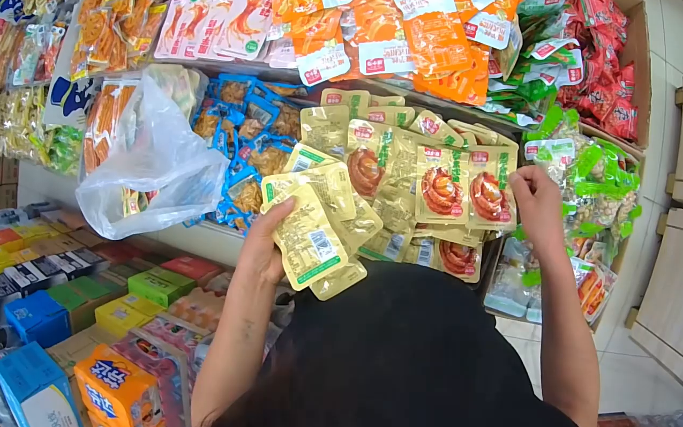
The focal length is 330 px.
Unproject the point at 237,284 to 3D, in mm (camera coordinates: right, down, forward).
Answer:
(-127, 84, 379)

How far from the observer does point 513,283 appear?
46.6 cm

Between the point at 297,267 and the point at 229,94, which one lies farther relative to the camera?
the point at 229,94

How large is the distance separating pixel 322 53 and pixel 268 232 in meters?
0.230

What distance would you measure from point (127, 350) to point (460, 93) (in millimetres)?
1043

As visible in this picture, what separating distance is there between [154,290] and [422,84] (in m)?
1.221

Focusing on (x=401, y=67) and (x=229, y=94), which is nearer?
(x=401, y=67)

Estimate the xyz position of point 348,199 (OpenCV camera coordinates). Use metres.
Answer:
(0.008, -0.018, 0.415)

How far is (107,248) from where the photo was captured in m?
1.409

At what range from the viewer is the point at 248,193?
1.695ft

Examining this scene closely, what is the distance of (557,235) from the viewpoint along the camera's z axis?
1.081ft

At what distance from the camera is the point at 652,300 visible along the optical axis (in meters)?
0.976

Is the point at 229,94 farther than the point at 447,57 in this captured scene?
Yes

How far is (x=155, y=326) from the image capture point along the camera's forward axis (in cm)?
94.0

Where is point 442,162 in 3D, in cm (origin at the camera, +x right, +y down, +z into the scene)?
(13.6, -7.0, 43.0)

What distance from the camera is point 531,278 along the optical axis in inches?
17.81

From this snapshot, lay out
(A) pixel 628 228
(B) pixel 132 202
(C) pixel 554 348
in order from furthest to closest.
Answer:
(B) pixel 132 202
(A) pixel 628 228
(C) pixel 554 348

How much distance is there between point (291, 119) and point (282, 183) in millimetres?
137

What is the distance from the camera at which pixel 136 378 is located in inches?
26.53

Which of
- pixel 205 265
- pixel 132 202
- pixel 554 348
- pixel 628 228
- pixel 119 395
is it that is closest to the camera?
pixel 554 348

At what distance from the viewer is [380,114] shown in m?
0.443

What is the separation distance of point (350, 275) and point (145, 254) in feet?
5.714

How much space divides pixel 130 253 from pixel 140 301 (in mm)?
665
